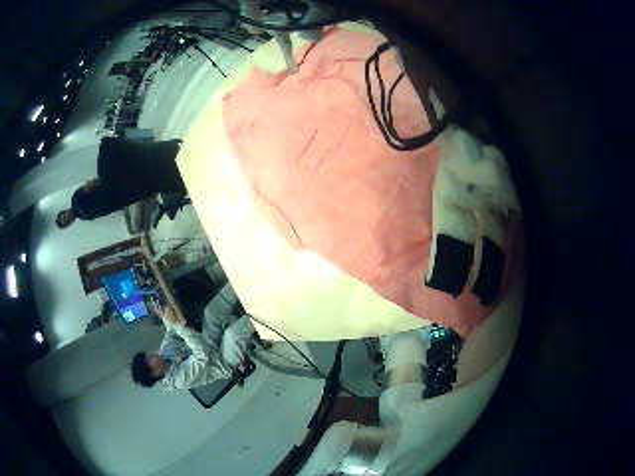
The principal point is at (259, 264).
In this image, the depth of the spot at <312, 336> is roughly 36.1 centimetres.
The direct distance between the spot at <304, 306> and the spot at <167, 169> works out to 102.1 centimetres.
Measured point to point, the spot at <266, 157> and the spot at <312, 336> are 43.0 centimetres apart.
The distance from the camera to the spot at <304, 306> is 34.6 centimetres.
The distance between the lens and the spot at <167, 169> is 71.2 centimetres.
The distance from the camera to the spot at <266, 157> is 23.8 centimetres.
